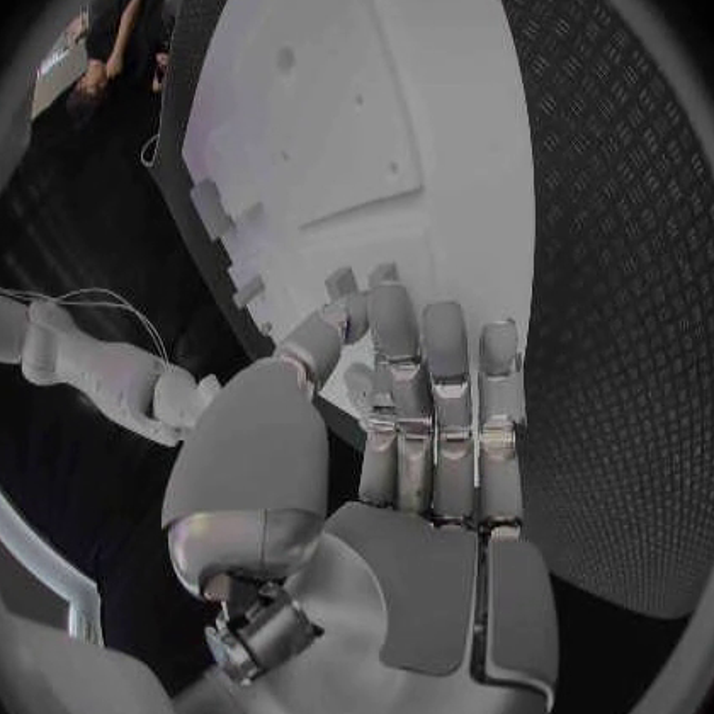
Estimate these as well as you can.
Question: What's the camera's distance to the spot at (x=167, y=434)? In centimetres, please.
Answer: About 28.9 cm.

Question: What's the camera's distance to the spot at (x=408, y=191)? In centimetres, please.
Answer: It's about 10.4 cm away.

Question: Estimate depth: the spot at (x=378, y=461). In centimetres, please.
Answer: I'd say 10.9 cm.

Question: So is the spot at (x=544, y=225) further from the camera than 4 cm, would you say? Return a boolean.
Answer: true

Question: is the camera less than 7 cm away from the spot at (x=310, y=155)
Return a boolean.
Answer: false

